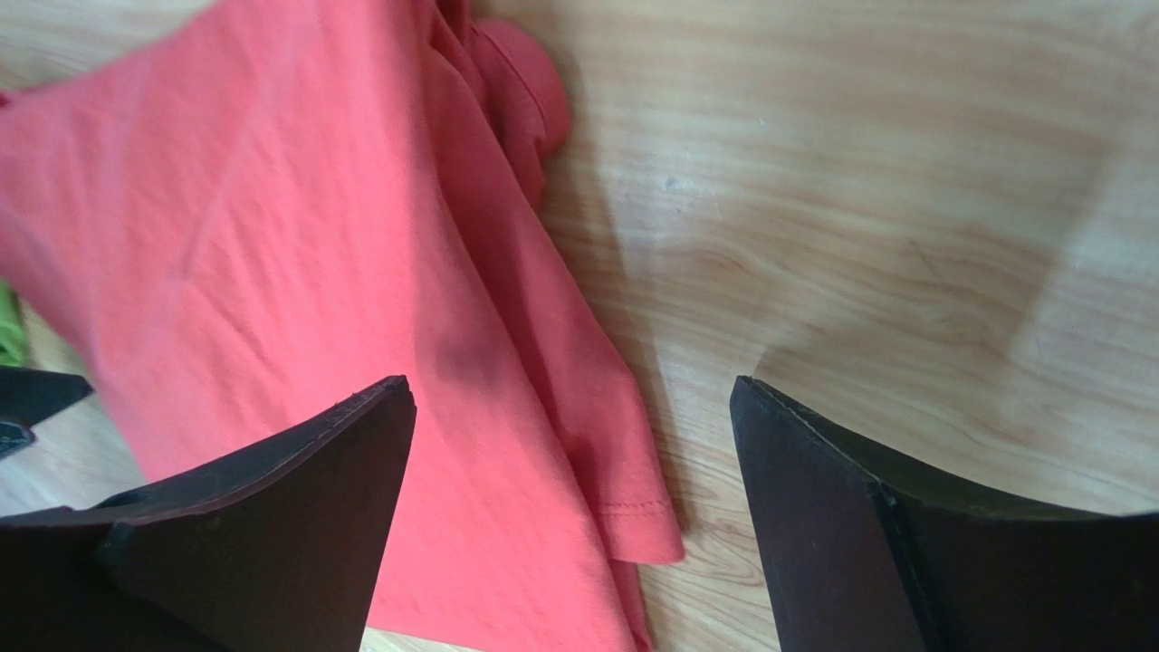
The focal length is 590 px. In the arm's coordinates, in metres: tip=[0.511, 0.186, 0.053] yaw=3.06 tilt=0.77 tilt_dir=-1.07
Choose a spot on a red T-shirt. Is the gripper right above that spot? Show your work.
Red T-shirt: pixel (275, 245)
Where the gripper would land: (604, 366)
Error right in the image ≈ -0.129 m
Error up in the image ≈ 0.029 m
Image right, in the arm's axes = (cos(yaw), sin(yaw)) = (cos(3.06), sin(3.06)) = (-0.997, 0.082)
Image up, in the arm's axes = (-sin(yaw), cos(yaw)) = (-0.082, -0.997)
Move = error right × image right + error up × image up = -0.129 × (-0.997, 0.082) + 0.029 × (-0.082, -0.997) = (0.126, -0.039) m
Goal = tip + move = (0.511, 0.186) + (0.126, -0.039) = (0.637, 0.147) m
Distance to move = √(0.126² + (-0.039)²) = 0.132 m
Lined up (within 0.02 m)? 0.132 ≥ 0.02, so no
